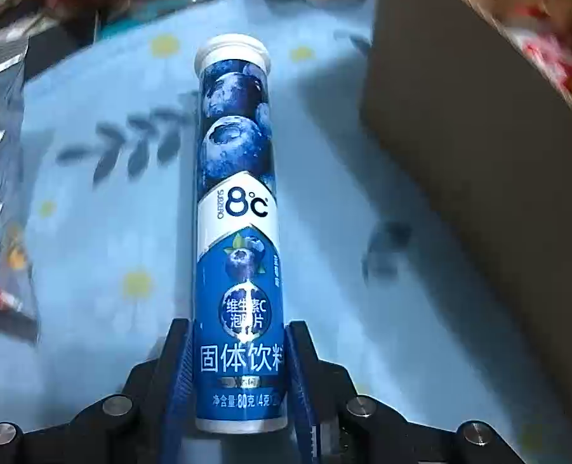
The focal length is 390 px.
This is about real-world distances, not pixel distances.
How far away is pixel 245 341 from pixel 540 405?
11.8cm

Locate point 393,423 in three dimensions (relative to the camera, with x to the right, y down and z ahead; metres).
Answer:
(0.023, 0.039, 0.071)

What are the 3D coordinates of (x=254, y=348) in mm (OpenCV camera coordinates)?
(-8, 32, 103)

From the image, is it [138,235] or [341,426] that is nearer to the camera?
[341,426]

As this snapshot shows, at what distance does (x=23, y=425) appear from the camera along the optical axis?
4.44 inches

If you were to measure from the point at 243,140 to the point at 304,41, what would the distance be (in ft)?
0.307

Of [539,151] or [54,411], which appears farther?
[54,411]

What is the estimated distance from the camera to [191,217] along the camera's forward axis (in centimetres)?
14.7

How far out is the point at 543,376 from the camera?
12.1 cm

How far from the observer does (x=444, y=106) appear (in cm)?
10.6

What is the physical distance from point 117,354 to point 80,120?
4.48 inches

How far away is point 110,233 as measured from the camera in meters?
0.145

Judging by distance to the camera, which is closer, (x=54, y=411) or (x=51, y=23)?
(x=54, y=411)

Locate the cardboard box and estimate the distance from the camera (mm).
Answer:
(502, 189), 102 mm

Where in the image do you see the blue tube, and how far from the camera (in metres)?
(239, 201), 0.117 metres

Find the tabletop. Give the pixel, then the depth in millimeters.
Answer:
(407, 303), 134 millimeters

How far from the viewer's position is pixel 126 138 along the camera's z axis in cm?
16.2

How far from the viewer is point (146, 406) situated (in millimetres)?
75

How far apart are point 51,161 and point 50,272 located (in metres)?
0.055

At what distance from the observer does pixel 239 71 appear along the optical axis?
0.133m
